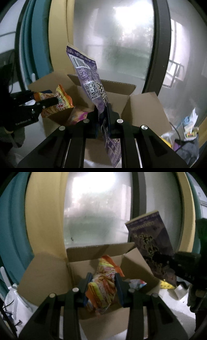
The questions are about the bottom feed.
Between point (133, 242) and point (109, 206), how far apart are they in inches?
7.98

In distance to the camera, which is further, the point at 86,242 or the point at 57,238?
the point at 86,242

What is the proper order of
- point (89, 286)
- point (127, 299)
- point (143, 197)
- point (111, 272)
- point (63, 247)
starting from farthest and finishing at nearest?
point (143, 197) → point (63, 247) → point (111, 272) → point (89, 286) → point (127, 299)

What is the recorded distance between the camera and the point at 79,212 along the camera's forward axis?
0.286 m

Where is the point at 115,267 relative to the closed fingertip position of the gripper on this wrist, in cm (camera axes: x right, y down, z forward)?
(2.2, -1.5, 0.5)

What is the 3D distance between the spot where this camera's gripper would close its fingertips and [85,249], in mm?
136

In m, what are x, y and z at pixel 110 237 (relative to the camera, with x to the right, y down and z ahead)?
(0.044, -0.090, 0.391)

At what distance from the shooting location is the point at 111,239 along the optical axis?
0.394 metres

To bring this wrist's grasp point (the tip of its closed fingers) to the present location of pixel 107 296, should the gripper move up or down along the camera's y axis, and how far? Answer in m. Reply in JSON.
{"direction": "down", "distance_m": 0.019}

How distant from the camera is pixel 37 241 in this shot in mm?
184

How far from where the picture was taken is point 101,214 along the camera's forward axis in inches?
12.71

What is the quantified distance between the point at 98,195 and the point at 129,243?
0.823 feet

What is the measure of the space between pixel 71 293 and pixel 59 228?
209mm

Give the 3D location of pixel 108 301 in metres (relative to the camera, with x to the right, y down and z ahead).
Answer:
(0.008, 0.064, 0.098)

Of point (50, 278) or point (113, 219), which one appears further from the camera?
point (113, 219)

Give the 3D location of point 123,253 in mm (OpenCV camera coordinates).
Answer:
(100, -9, 365)

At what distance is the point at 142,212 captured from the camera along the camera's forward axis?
33.3 centimetres

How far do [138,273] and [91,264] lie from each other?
21.3 cm

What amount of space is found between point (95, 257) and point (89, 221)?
0.512 feet

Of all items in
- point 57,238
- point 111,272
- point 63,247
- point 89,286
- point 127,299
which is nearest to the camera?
point 127,299

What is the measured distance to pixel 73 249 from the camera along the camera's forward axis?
0.746ft

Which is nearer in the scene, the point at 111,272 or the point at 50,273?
the point at 111,272

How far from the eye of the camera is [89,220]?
0.318 metres

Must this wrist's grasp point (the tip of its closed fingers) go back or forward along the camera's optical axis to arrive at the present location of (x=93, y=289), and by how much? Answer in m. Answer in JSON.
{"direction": "back", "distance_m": 0.038}

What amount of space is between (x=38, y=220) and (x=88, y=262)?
24.6 cm

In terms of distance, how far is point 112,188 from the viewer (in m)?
0.276

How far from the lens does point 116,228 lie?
37.9 centimetres
